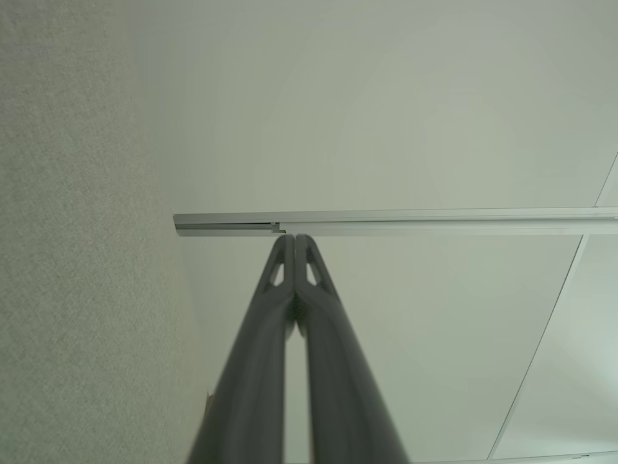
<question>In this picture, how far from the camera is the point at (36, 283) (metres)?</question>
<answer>0.183 m</answer>
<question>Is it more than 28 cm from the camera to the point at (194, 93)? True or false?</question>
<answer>true</answer>
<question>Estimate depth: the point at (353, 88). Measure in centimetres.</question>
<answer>56.6 cm</answer>
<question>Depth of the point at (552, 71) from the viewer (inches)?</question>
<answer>21.6 in</answer>
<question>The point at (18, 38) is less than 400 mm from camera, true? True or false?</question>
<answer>true</answer>
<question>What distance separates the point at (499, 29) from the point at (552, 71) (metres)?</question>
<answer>0.127 m</answer>
